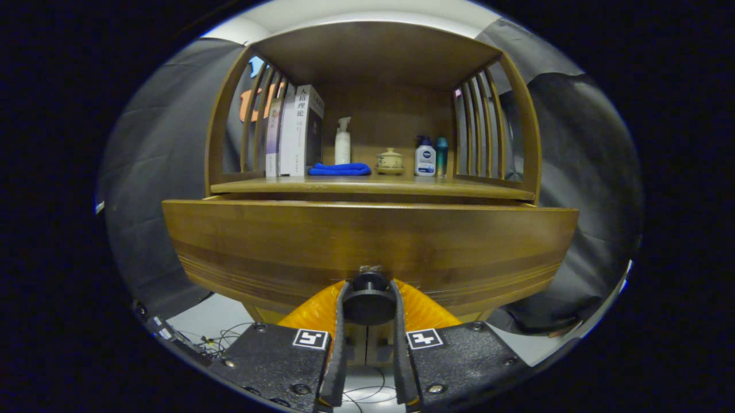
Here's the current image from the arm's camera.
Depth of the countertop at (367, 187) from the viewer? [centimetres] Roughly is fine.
21

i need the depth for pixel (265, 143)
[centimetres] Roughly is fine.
36

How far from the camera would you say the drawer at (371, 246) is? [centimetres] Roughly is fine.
13

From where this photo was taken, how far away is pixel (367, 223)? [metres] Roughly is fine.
0.13

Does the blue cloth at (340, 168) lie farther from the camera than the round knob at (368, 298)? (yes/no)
yes

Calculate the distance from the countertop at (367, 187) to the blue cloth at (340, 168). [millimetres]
218

